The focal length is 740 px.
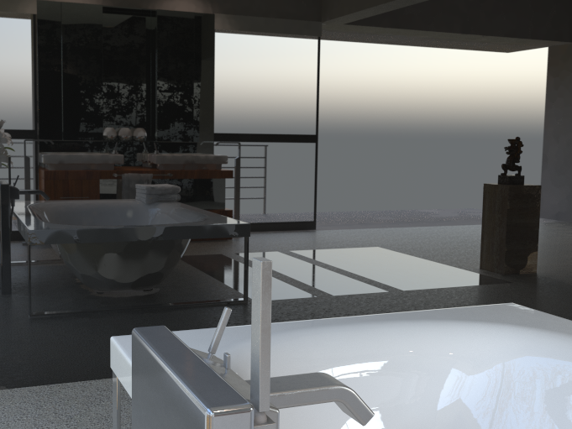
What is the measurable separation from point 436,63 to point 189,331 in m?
2.19

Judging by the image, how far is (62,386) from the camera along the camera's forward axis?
3.03 metres

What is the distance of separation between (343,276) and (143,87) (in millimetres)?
1296

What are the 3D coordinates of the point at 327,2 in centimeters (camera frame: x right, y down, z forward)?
(19, -96, 339)

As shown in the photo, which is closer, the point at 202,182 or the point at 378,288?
the point at 202,182

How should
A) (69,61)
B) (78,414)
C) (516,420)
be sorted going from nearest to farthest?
(516,420)
(78,414)
(69,61)

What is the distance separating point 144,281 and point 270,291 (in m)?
2.34

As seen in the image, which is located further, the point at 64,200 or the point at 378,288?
the point at 378,288

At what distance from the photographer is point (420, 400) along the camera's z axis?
2.09 metres

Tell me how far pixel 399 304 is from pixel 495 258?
615 mm

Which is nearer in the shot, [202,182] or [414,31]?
[202,182]

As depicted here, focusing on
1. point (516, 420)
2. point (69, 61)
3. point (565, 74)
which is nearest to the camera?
point (516, 420)

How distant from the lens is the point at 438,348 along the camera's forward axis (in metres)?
2.12

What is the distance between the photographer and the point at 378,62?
3.53 meters

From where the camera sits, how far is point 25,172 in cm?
292

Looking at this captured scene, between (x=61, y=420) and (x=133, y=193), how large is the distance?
3.15 feet

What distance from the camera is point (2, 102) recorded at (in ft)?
9.38

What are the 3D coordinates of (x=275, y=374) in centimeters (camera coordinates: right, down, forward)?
(-3, 40, 188)

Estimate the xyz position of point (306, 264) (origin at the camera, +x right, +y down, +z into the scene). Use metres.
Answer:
(0.10, 0.24, 3.48)

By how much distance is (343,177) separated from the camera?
351 centimetres

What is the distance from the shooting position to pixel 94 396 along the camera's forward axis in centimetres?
292

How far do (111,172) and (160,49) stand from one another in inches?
21.9

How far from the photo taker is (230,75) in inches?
127
